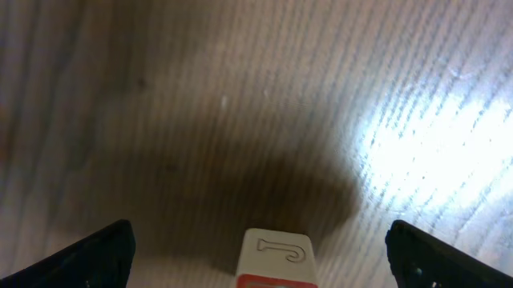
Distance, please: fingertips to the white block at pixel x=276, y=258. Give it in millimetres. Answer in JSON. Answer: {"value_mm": 14}
